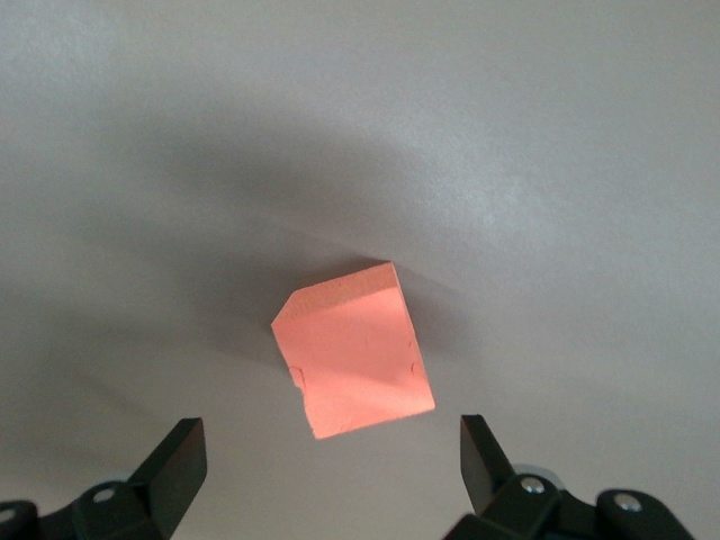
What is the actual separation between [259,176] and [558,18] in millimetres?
179

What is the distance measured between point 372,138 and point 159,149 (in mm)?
119

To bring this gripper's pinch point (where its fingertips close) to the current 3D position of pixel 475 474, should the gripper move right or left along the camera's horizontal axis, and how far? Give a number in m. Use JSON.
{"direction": "right", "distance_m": 0.045}

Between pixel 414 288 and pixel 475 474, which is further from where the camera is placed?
pixel 414 288

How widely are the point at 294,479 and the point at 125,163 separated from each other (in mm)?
217

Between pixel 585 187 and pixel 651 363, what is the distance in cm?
11.6

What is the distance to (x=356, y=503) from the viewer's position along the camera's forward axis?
281 millimetres

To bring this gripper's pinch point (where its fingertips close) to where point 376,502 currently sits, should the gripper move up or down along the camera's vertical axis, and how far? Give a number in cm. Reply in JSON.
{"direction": "down", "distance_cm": 9.0}

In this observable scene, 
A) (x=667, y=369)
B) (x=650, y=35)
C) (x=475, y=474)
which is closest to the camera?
(x=475, y=474)

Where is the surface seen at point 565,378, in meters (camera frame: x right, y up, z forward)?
(0.123, -0.065, 0.262)

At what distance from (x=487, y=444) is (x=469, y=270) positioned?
0.134 metres

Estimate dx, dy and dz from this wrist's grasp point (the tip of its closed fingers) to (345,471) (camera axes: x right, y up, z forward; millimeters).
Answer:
(0, -68, 113)

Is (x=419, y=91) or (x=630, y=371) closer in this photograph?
(x=419, y=91)

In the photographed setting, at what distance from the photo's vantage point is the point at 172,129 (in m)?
0.239

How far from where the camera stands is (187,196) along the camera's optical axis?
0.805ft

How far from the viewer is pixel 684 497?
0.907 ft

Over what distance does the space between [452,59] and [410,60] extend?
23 mm

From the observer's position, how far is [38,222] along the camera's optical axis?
25.0 cm

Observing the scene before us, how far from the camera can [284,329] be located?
0.652 ft

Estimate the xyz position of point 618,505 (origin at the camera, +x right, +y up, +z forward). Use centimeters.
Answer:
(5.8, -5.3, 9.8)

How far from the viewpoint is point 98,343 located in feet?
0.863

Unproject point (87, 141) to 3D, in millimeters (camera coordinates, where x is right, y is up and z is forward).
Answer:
(-154, 73, 241)

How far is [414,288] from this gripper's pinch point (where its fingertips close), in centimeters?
11.0

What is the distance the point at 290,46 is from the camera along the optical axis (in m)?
0.229

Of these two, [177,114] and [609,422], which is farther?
[609,422]

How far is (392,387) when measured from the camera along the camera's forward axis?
20.2 cm

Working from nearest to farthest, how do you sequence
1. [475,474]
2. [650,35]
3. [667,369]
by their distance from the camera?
[475,474]
[650,35]
[667,369]
